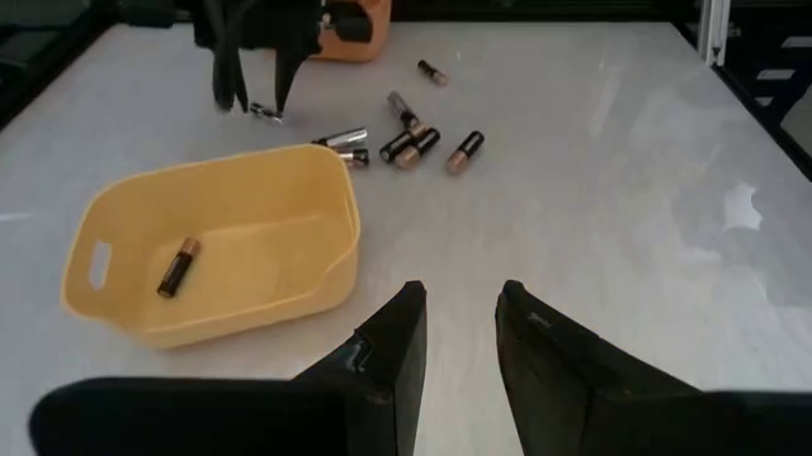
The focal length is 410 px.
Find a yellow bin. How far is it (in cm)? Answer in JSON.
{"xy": [217, 241], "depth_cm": 29.0}
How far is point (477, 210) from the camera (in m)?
0.315
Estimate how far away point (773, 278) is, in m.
0.275
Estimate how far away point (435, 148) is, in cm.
36.2
